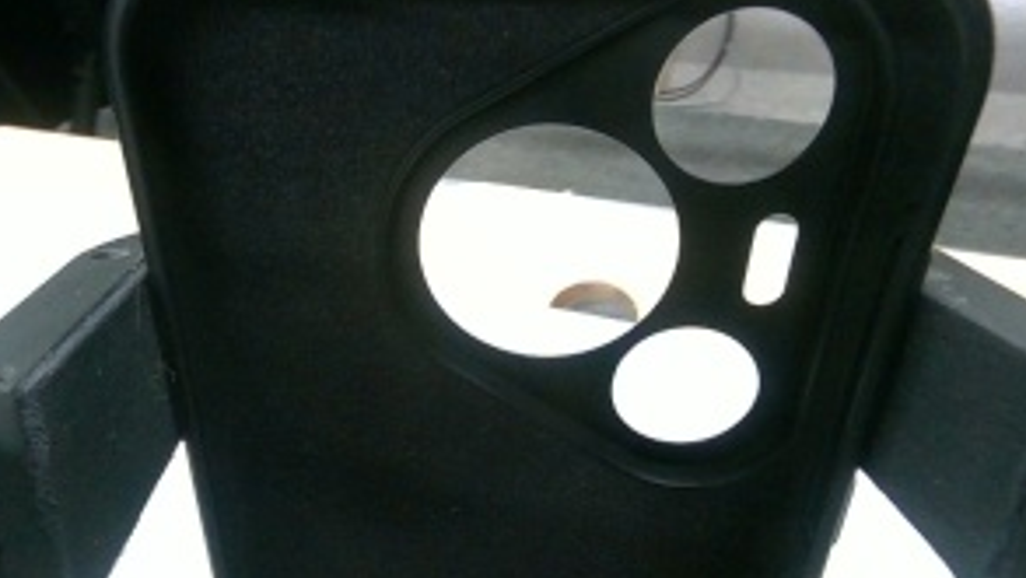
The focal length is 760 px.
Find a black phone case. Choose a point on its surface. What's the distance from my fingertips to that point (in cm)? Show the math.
Where the fingertips would meet: pixel (503, 327), depth ≈ 11.2 cm
Black phone case: pixel (484, 551), depth ≈ 9.5 cm
Ahead = object depth − fingertip depth = 9.5 − 11.2 = -1.7 cm
Right of the fingertips ≈ -0.4 cm
Down from the fingertips ≈ 2.7 cm
Straight-line distance = √(ahead² + right² + down²) = √((-1.7)² + (-0.4)² + 2.7²) = 3.2 cm
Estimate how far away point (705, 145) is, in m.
1.449
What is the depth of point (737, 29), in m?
1.693
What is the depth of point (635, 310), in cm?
40.4
